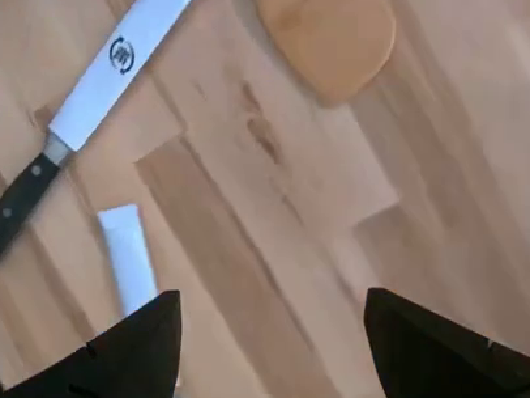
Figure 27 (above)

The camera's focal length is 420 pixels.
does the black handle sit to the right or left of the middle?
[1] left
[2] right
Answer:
[1]
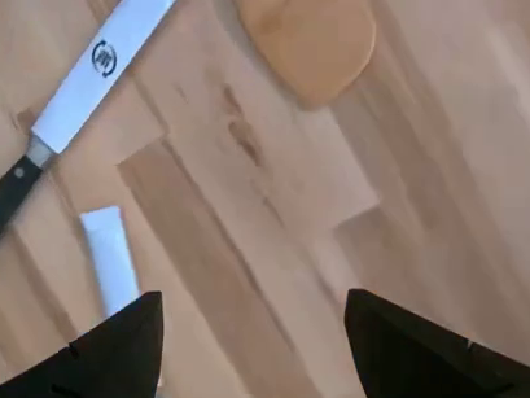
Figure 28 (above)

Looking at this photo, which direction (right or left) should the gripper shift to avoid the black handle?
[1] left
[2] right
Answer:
[2]
